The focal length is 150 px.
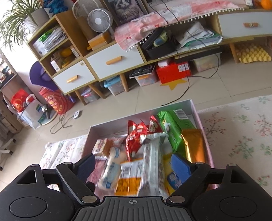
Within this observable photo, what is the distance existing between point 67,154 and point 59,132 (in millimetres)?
953

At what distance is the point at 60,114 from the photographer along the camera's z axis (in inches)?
57.30

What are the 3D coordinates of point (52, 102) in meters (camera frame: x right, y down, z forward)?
(-0.859, -0.089, 1.365)

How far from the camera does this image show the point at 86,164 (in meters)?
0.111

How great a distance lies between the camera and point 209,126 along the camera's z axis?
28.3 cm

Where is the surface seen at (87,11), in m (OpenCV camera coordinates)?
(-0.362, -0.764, 0.927)

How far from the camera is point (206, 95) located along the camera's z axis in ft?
2.625

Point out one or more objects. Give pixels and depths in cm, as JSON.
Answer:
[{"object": "white packet", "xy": [152, 167], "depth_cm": 21.2}]

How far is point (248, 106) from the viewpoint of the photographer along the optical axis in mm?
266

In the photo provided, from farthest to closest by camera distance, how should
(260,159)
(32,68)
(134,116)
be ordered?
(32,68), (134,116), (260,159)

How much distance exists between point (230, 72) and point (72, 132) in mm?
1252

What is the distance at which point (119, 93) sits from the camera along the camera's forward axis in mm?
1225

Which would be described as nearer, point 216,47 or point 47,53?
point 216,47

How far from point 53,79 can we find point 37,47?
1.055 ft

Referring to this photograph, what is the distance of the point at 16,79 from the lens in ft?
4.817

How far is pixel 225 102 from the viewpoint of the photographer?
2.309 ft

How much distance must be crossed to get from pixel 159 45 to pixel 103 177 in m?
0.816

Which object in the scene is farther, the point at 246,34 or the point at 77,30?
the point at 77,30
